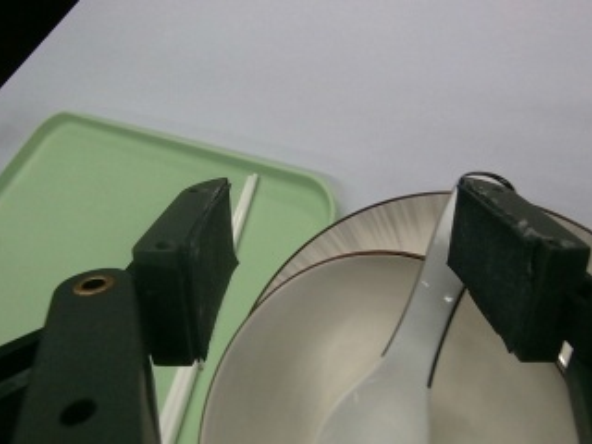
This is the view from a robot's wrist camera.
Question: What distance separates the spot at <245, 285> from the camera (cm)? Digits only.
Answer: 24.2

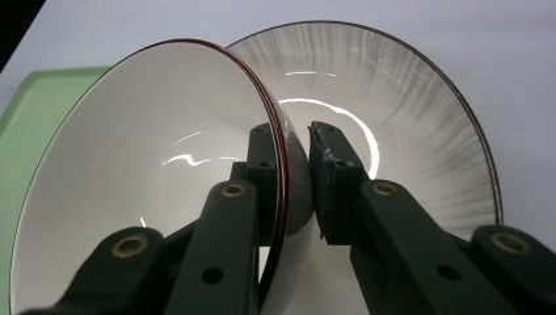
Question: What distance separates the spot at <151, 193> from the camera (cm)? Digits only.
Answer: 17.6

